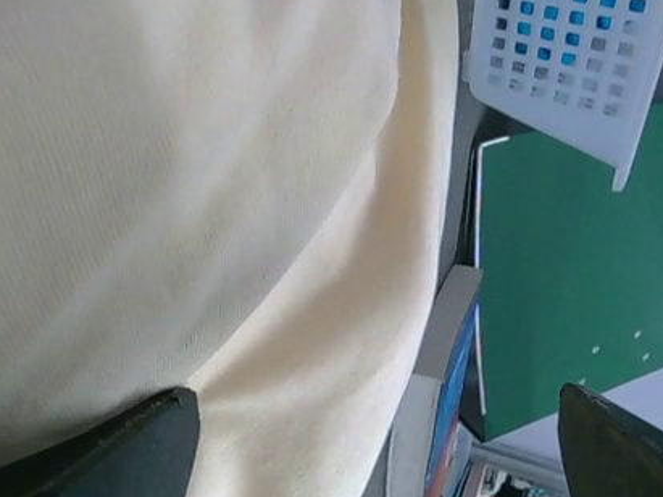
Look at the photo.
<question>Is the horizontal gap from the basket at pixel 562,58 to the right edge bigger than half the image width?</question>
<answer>no</answer>
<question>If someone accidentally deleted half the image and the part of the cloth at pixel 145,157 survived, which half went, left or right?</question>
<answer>right</answer>
